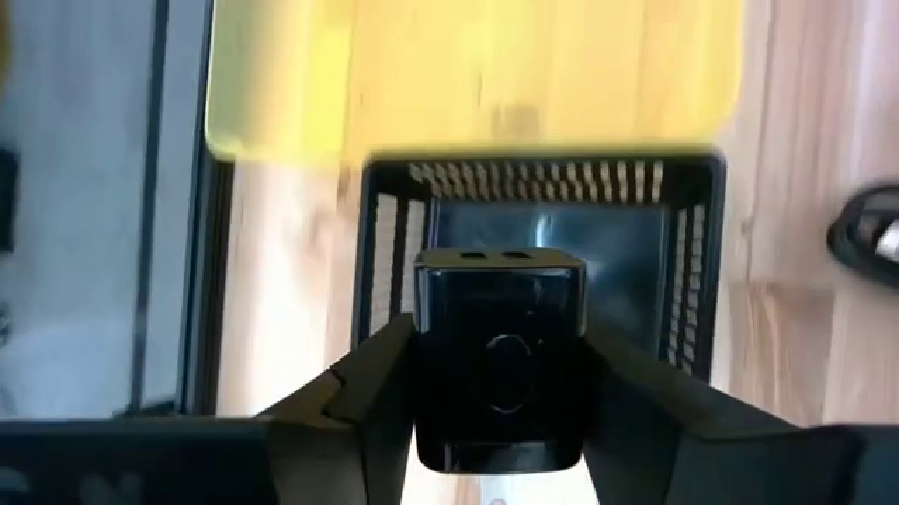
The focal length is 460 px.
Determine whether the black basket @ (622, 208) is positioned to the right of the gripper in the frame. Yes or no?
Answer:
yes
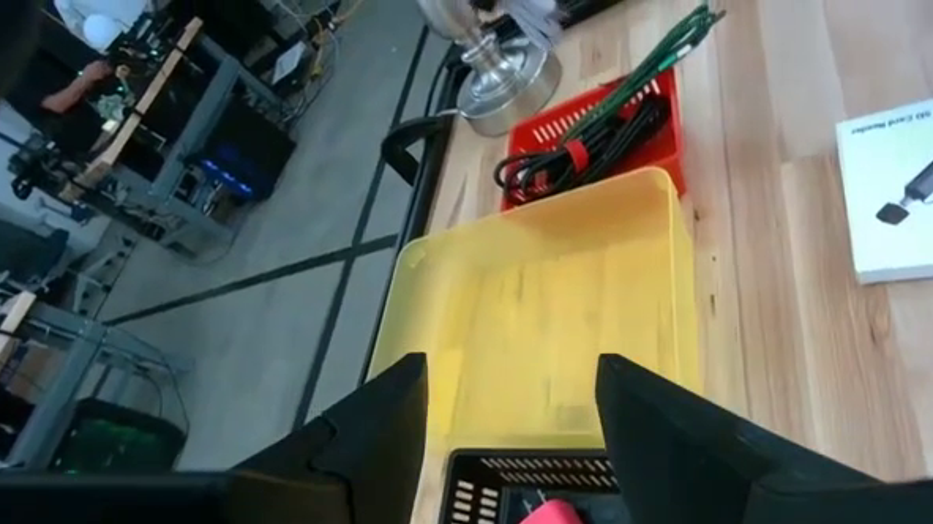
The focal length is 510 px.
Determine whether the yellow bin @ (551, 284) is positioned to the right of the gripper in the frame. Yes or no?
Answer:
yes
